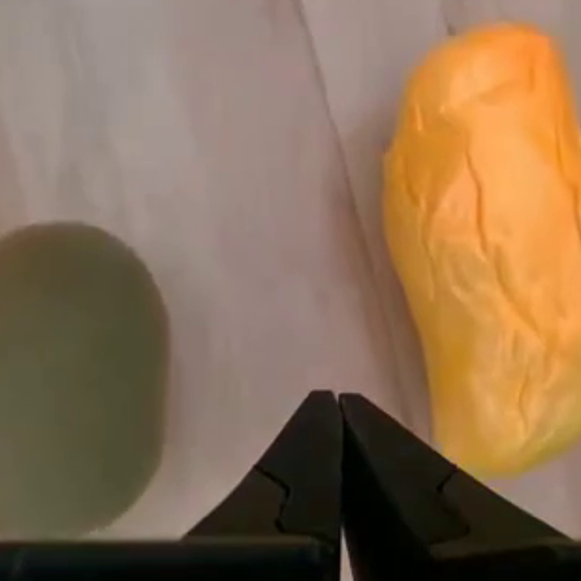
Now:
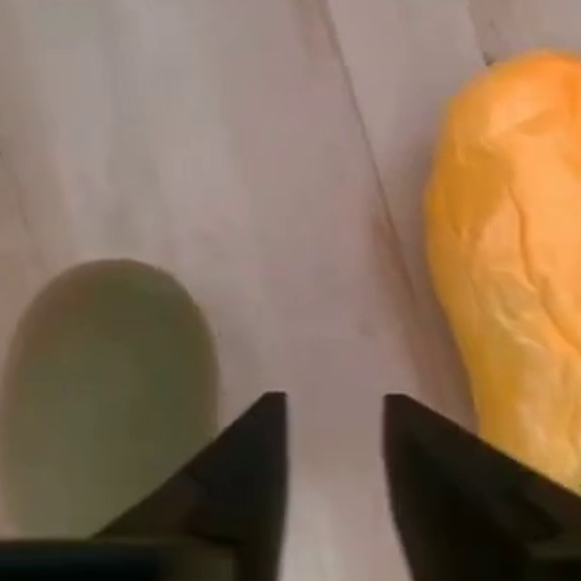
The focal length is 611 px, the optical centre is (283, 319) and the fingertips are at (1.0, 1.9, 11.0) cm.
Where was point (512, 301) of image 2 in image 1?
[466, 272]
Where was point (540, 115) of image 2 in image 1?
[499, 86]
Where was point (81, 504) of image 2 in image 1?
[29, 473]
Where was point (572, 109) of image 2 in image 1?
[530, 81]
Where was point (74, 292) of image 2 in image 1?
[20, 254]
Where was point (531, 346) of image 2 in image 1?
[483, 318]
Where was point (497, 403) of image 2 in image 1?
[449, 372]
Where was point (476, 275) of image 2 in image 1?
[432, 245]
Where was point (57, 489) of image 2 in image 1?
[3, 457]
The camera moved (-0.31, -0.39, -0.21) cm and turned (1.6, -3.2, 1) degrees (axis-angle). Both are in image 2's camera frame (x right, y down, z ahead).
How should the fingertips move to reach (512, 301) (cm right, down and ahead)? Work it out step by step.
Match in image 1: (466, 272)
Lens distortion: small
With the camera's turn undone = (466, 272) rotated by (-1.6, 3.2, -1) degrees = (503, 285)
Shift in y = 285 − 301 = -16 px
Pixels from centre = 285 − 319 = -34 px
Depth = (focal length × move down − pixels from centre × move ahead) ÷ shift = (611 × (-0.39) − (-34) × (-0.21)) ÷ (-16) = (-238.29 − 7.14) ÷ (-16) = -245.43 ÷ (-16) = 15.3 cm
Right of the camera = (x − centre x) × depth ÷ focal length = (512 − 283) × 15.3 ÷ 611 = 5.7 cm
Down from the camera = (y − centre y) × depth ÷ focal length = (301 − 319) × 15.3 ÷ 611 = -0.5 cm
Offset = (right, down, depth) − fingertips = (5.7, -0.5, 15.3) − (1.0, 1.9, 11.0) = (4.7, -2.4, 4.3) cm
Would closing now pinch that exact spot? no
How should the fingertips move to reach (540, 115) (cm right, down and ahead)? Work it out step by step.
Match in image 1: (499, 86)
Lens distortion: small
With the camera's turn undone = (499, 86) rotated by (-1.6, 3.2, -1) degrees = (532, 97)
Shift in y = 97 − 115 = -18 px
Pixels from centre = 97 − 319 = -222 px
Depth = (focal length × move down − pixels from centre × move ahead) ÷ shift = (611 × (-0.39) − (-222) × (-0.21)) ÷ (-18) = (-238.29 − 46.62) ÷ (-18) = -284.91 ÷ (-18) = 15.8 cm
Right of the camera = (x − centre x) × depth ÷ focal length = (540 − 283) × 15.8 ÷ 611 = 6.6 cm
Down from the camera = (y − centre y) × depth ÷ focal length = (115 − 319) × 15.8 ÷ 611 = -5.3 cm
Offset = (right, down, depth) − fingertips = (6.6, -5.3, 15.8) − (1.0, 1.9, 11.0) = (5.6, -7.2, 4.8) cm
Would closing now pinch that exact spot? no
